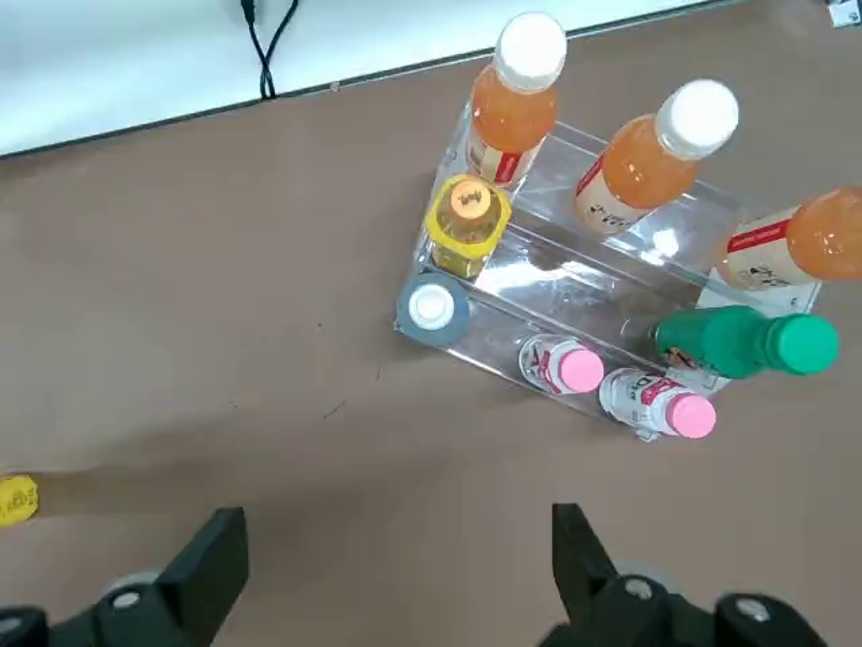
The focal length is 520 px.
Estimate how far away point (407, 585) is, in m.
0.67
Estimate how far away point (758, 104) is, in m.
0.66
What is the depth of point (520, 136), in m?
0.36
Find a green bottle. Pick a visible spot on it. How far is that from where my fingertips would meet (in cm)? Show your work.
Where the fingertips would meet: pixel (404, 508), depth ≈ 15.6 cm
Green bottle: pixel (732, 340), depth ≈ 43.6 cm
Forward = object depth - fingertip depth = 43.6 - 15.6 = 28.0 cm
Right of the fingertips ≈ 26.0 cm
Down from the fingertips ≈ -4.2 cm
Straight-line distance = √(forward² + right² + down²) = √(28.0² + 26.0² + (-4.2)²) = 38.4 cm
